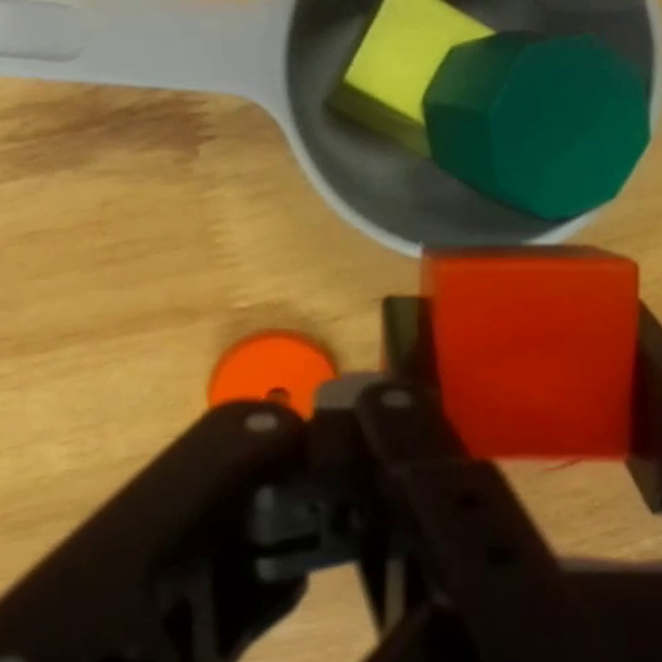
Estimate the width of the red block at x=533, y=305: is it below 0.01 m?
[1] Yes [2] No
2
The camera is staying still. Which way should the red block at x=533, y=305 move so it's centred from side to side in the photo?
[1] right [2] left
2
How far should the yellow block at x=422, y=26 move left/right, up/down and forward/back, in the camera's frame, to reach where the red block at x=533, y=305 is?
[1] 0.013 m to the right, 0.059 m down, 0.055 m back [2] 0.013 m to the right, 0.059 m up, 0.055 m back
1
I'm trying to figure out the layout here. Is the yellow block at x=422, y=26 on the left or the right of the gray cup at x=233, y=39 in the photo?
[1] right [2] left
1
